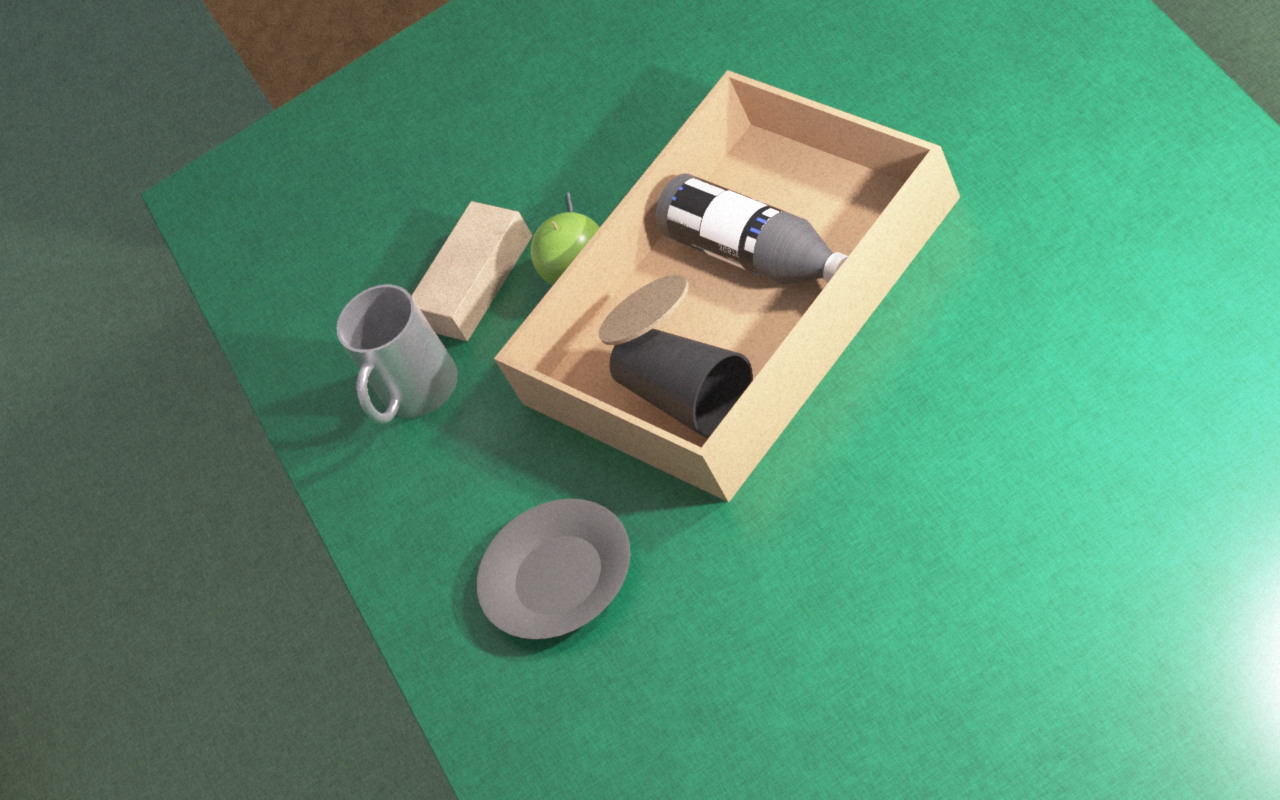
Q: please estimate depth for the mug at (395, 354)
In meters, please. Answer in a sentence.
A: That's 2.62 m.
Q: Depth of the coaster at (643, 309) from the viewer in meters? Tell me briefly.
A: Close to 2.57 m.
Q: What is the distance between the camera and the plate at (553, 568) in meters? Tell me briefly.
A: Depth: 2.52 m.
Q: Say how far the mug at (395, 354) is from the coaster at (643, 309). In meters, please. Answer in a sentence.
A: I'd say 0.24 m.
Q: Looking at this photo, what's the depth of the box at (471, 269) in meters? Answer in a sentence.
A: It's about 2.73 m away.
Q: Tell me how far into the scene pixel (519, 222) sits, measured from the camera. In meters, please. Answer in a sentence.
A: It's 2.76 m away.
